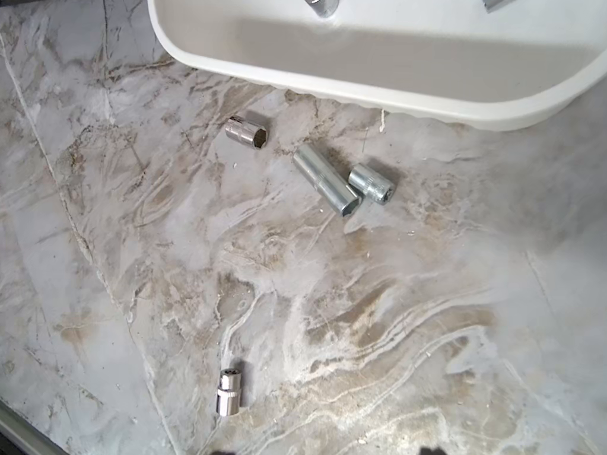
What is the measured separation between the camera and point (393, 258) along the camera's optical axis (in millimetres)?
228

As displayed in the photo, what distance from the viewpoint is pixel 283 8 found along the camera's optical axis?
10.64 inches

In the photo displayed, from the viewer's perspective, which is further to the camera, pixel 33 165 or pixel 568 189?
pixel 33 165

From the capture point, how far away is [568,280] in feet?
0.603

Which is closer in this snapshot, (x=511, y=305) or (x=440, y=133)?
(x=511, y=305)

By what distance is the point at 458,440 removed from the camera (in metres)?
0.205

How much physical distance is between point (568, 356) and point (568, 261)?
4.3 cm

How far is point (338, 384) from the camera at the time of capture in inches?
9.51

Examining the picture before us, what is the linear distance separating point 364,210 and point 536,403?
0.130m

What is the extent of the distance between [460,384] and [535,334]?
0.150 ft

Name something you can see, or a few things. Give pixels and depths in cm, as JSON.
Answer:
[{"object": "short socket", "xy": [247, 130], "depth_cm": 26.9}, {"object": "long socket", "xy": [327, 179], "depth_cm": 23.5}, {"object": "stubby socket", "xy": [373, 182], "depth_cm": 22.3}, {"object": "lone socket", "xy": [229, 391], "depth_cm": 26.6}]

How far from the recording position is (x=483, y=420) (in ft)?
0.655

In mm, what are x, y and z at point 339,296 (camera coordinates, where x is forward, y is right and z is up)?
(244, 23, -40)

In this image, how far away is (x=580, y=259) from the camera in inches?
7.17

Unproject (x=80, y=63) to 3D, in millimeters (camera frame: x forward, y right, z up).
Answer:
(383, -201, 139)

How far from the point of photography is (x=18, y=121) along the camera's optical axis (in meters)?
0.431

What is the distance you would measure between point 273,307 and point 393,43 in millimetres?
169
